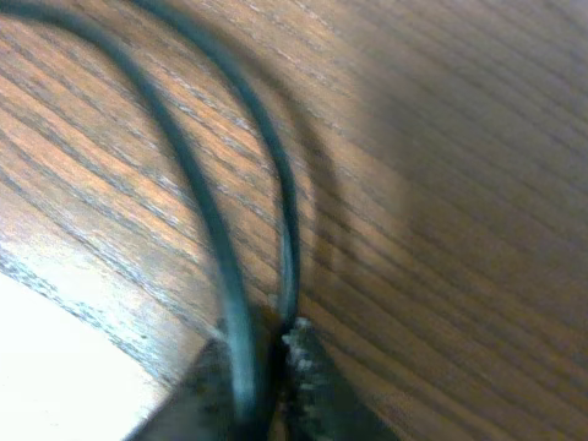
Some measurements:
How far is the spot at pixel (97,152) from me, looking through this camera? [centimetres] 9.7cm
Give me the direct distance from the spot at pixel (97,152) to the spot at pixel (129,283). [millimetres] 35mm
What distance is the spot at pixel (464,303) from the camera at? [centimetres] 11.0cm
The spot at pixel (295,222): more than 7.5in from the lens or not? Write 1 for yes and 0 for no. 0
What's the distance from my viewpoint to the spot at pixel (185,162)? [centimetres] 10.1cm
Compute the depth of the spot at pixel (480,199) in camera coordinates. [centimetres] 11.4cm
